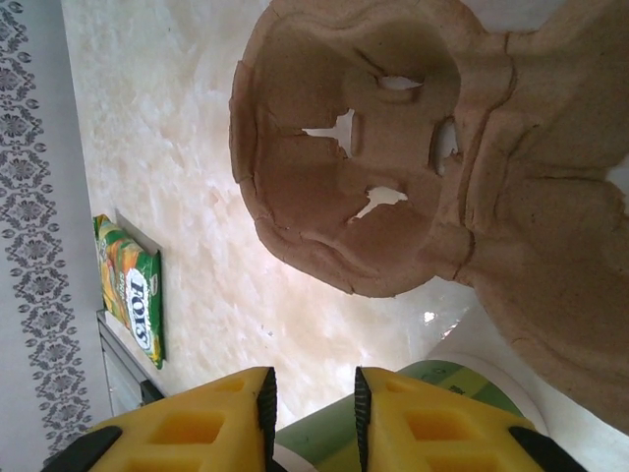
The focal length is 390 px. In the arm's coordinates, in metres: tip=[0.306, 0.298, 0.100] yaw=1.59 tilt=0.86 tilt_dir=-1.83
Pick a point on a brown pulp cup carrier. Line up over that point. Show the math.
Brown pulp cup carrier: at (373, 167)
Where the gripper would land: (484, 293)
Gap right in the image ≈ -0.053 m
Gap up in the image ≈ 0.046 m
Image right, in the arm's axes = (cos(yaw), sin(yaw)) = (cos(1.59), sin(1.59)) = (-0.019, 1.000)
Image up, in the arm's axes = (-sin(yaw), cos(yaw)) = (-1.000, -0.019)
Move = gap right × image right + gap up × image up = -0.053 × (-0.019, 1.000) + 0.046 × (-1.000, -0.019) = (-0.045, -0.054) m
Target = tip + move = (0.306, 0.298) + (-0.045, -0.054) = (0.261, 0.244) m
Length of the move = √((-0.045)² + (-0.054)²) = 0.070 m
Lined up to begin with (within 0.02 m)? 0.070 ≥ 0.02, so no
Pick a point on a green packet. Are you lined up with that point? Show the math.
Green packet: at (133, 285)
Where the gripper would land: (484, 293)
Gap right in the image ≈ -0.345 m
Gap up in the image ≈ -0.083 m (measured parallel to the ground, though from here the point appears above the landing spot)
Image right, in the arm's axes = (cos(yaw), sin(yaw)) = (cos(1.59), sin(1.59)) = (-0.019, 1.000)
Image up, in the arm's axes = (-sin(yaw), cos(yaw)) = (-1.000, -0.019)
Move = gap right × image right + gap up × image up = -0.345 × (-0.019, 1.000) + (-0.083) × (-1.000, -0.019) = (0.090, -0.343) m
Target = tip + move = (0.306, 0.298) + (0.090, -0.343) = (0.396, -0.045) m
Length of the move = √(0.090² + (-0.343)²) = 0.355 m
Lined up (within 0.02 m)? 0.355 ≥ 0.02, so no
